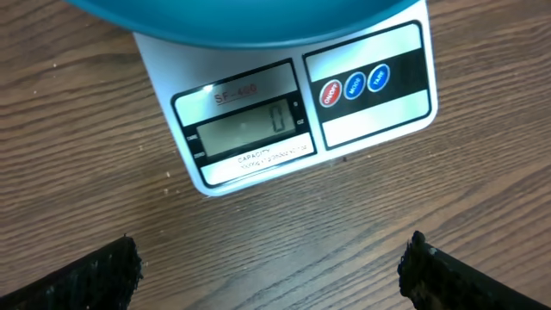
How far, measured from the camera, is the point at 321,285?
19.7 cm

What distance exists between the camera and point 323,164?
0.182 meters

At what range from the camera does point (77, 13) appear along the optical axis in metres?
0.154

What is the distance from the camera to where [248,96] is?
0.151 metres

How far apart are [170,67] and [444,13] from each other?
0.169 meters

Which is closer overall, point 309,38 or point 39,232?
point 309,38

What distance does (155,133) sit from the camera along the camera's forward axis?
0.169 metres

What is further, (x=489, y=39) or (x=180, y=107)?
(x=489, y=39)

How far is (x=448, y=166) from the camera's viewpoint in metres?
0.191

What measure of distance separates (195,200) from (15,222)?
0.109m

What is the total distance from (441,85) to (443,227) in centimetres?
9.9

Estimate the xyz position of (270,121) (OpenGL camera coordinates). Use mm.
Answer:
(-3, 19, -157)

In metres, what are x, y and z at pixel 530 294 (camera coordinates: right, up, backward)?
(0.196, -0.106, -0.214)

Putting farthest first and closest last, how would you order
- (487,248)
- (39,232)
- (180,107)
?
(487,248), (39,232), (180,107)

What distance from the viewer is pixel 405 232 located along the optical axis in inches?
7.71

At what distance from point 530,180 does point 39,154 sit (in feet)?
1.068

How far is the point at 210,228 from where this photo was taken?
0.182 metres
